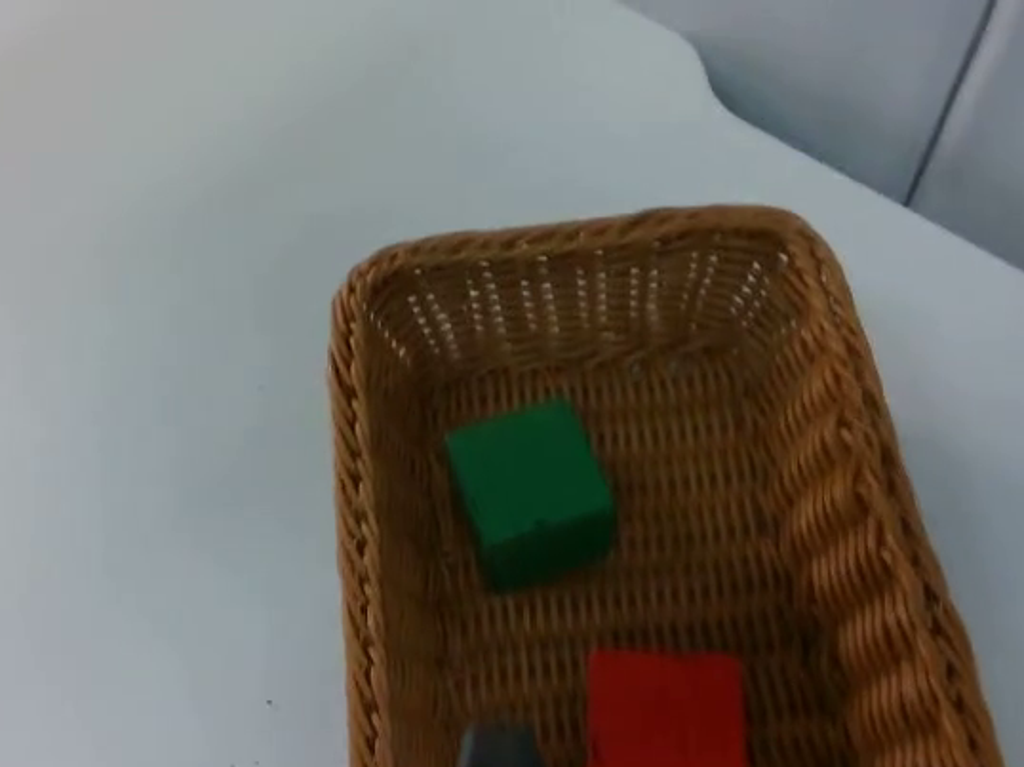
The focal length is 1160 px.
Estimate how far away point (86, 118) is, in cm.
59.9
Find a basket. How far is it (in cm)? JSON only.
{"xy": [577, 236], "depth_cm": 45.7}
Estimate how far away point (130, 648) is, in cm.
45.9
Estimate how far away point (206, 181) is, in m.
0.572
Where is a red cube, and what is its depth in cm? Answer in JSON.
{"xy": [669, 735], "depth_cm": 36.2}
